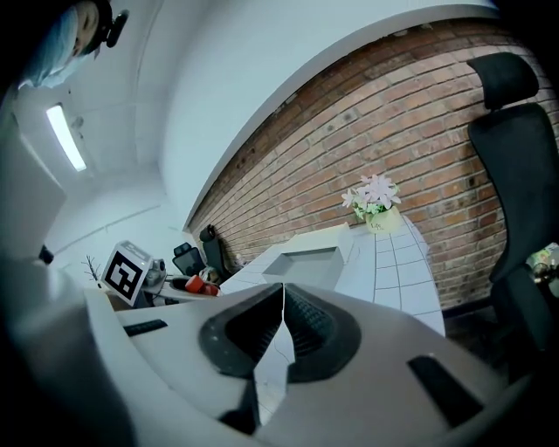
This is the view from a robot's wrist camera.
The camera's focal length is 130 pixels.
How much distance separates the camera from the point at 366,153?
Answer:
Close to 43.8 centimetres.
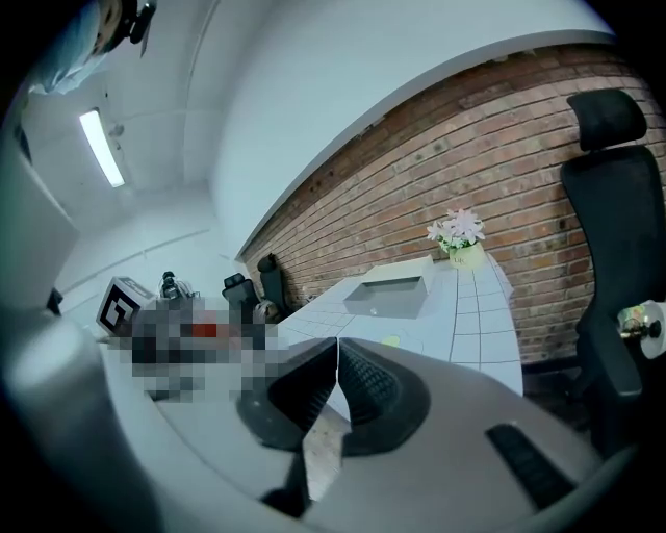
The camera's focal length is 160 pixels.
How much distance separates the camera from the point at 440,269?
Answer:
Close to 55.5 centimetres.
